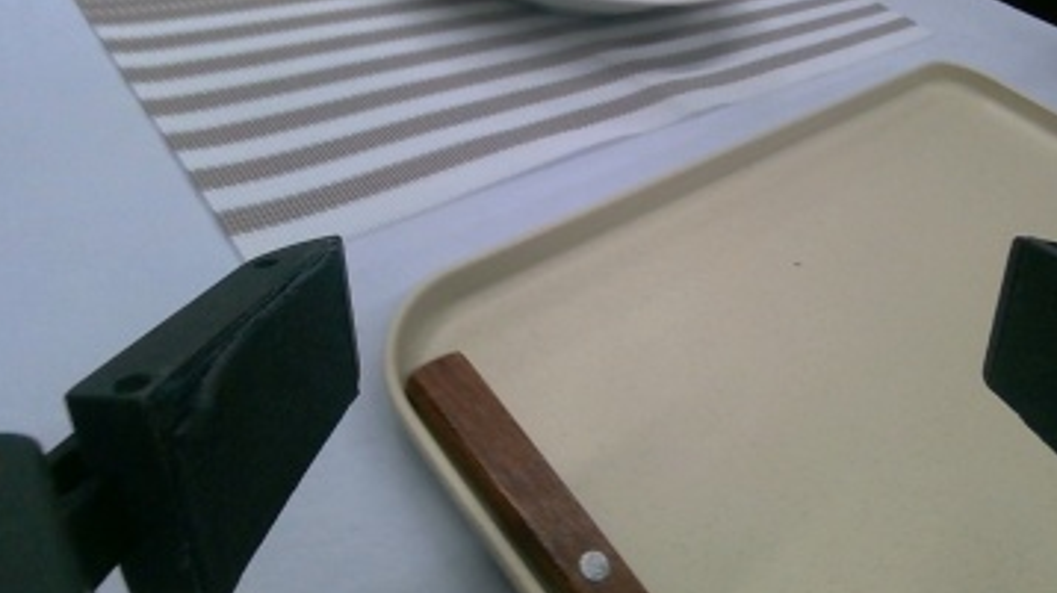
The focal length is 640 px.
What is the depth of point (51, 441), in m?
0.141
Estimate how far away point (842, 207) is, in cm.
26.3
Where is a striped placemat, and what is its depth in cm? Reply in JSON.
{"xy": [352, 84], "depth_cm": 25.7}
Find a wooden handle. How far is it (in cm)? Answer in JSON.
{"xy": [544, 520], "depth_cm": 13.4}
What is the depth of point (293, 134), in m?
0.228
